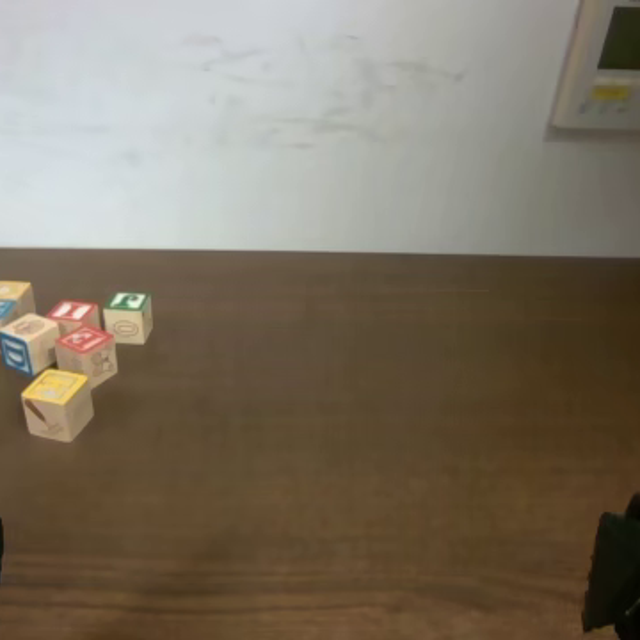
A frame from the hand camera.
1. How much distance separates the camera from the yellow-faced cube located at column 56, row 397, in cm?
34.8 cm
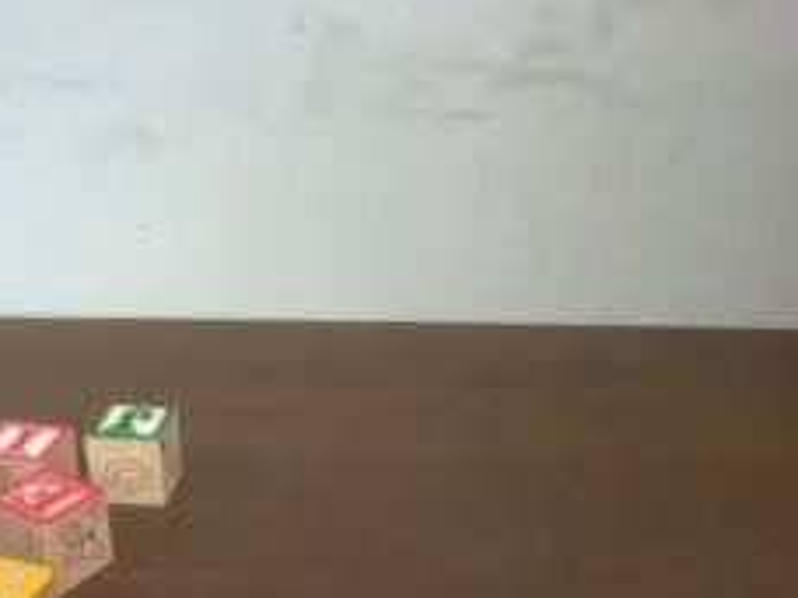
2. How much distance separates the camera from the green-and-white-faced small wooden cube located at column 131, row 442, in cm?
44.7 cm
